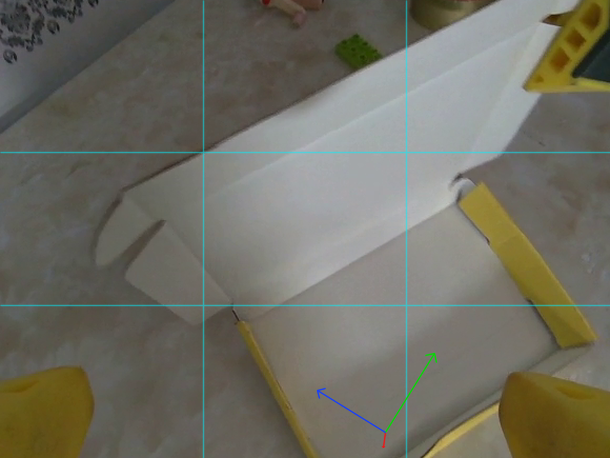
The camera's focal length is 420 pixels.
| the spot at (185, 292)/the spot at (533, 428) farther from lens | the spot at (185, 292) |
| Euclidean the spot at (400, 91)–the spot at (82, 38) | 479 millimeters |
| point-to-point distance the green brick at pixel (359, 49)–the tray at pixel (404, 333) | 318 millimeters |
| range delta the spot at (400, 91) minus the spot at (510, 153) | -218 millimeters |
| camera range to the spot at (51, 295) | 345 millimeters |
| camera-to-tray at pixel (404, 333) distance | 315 millimeters |
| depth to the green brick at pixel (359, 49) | 468 millimeters |
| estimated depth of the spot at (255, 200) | 188 millimeters |
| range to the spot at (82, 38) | 498 millimeters |
